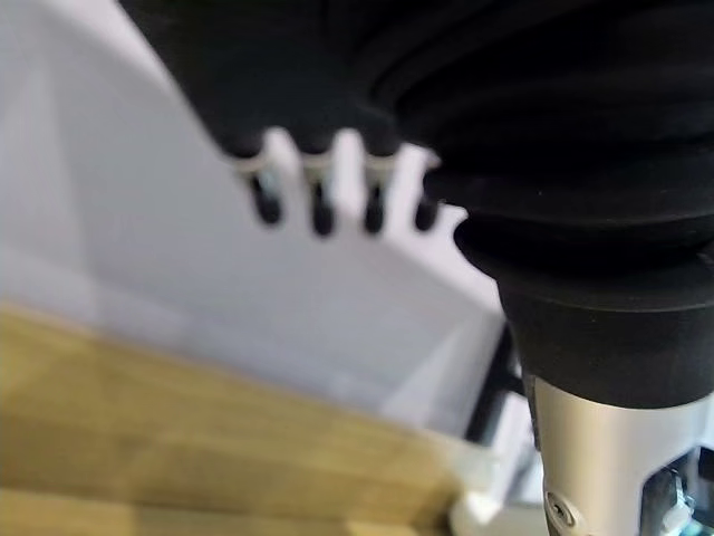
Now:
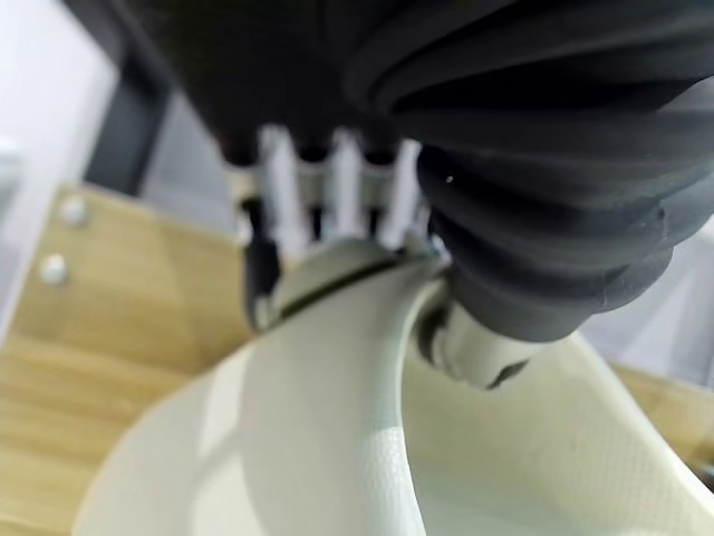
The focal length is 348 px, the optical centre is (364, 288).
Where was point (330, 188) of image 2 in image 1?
moved
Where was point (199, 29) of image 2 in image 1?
on the gripper
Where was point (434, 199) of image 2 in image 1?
on the gripper
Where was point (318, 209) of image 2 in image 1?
on the gripper
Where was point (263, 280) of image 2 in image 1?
moved
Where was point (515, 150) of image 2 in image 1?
on the gripper
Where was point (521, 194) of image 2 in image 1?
on the gripper
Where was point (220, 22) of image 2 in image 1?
on the gripper
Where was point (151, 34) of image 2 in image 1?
on the gripper
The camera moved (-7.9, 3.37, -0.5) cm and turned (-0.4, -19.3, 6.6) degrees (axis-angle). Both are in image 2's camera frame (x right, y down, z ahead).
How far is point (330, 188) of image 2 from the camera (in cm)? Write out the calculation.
Same point in image 1: it moved, so can't triangulate
Estimated depth ≈ 13.1 cm
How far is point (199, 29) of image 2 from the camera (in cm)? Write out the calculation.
Same point in image 1: it moves with the camera, so can't triangulate
Estimated depth ≈ 7.0 cm
